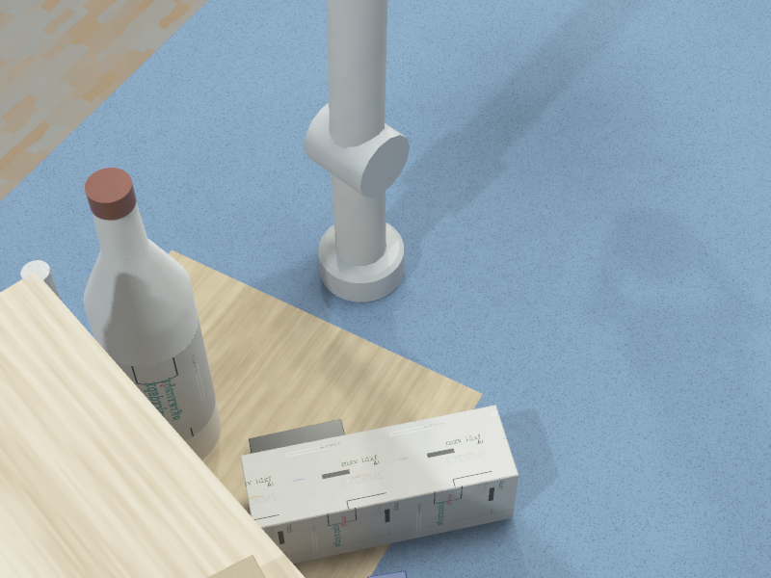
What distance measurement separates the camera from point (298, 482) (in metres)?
0.970

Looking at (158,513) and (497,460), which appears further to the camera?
(497,460)

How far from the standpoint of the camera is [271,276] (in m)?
1.172

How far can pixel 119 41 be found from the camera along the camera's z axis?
2.540 metres

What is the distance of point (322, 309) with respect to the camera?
45.26 inches

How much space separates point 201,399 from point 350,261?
7.83 inches

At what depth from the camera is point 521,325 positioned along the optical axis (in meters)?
1.137

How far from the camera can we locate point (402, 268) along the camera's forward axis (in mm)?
1155

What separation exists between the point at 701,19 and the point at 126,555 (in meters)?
0.928

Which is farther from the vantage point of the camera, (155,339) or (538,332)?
(538,332)

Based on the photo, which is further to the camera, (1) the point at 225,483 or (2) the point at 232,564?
(1) the point at 225,483

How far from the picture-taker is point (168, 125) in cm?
128.5

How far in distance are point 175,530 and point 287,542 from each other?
298 mm

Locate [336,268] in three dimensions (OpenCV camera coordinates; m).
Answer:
(-0.042, -0.018, 1.133)

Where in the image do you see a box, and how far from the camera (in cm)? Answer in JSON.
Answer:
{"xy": [383, 485], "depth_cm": 96.7}

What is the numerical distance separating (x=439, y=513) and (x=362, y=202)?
0.257m

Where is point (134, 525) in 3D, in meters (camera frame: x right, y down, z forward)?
(-0.131, 0.123, 0.688)

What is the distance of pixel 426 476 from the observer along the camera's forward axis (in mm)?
971
